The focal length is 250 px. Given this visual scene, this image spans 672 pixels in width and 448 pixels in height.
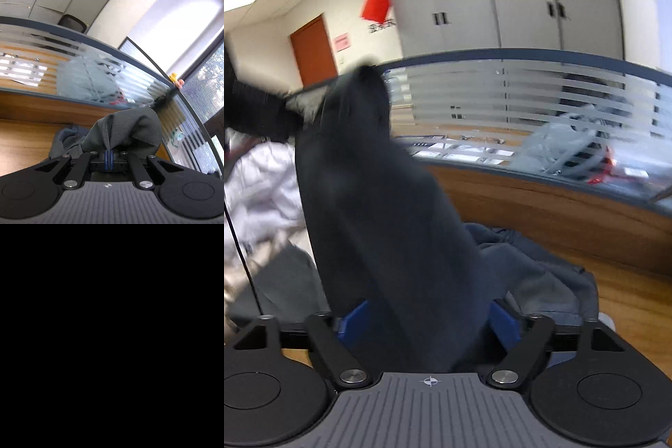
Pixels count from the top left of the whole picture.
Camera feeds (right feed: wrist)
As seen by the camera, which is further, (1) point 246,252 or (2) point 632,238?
(1) point 246,252

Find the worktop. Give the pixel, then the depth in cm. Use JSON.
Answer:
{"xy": [633, 303], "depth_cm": 34.4}

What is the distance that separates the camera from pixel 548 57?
27.5 centimetres

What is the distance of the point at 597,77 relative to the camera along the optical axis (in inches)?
10.22

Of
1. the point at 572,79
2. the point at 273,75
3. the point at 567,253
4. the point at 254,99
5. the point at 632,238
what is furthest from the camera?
the point at 273,75

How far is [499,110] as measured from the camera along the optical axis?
14.91 inches

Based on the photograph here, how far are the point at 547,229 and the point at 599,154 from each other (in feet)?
0.605

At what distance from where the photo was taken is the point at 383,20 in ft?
6.920

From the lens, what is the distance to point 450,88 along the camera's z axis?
39.1 cm

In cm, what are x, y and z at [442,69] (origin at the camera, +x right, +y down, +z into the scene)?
(-0.4, -26.2, 37.0)

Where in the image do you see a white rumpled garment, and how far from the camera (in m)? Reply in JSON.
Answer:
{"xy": [258, 192], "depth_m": 0.535}

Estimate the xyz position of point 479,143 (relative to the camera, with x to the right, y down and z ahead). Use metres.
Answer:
(0.059, -0.147, 0.440)

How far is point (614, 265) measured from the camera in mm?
414

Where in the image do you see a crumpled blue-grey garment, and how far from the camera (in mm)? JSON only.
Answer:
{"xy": [547, 272], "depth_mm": 387}

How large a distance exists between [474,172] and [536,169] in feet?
0.395

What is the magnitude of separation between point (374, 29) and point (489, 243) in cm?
319.6

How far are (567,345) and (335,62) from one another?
13.173ft

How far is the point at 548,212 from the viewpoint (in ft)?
1.460

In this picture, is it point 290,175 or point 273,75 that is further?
point 273,75

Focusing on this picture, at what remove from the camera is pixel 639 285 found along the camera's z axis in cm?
36.6
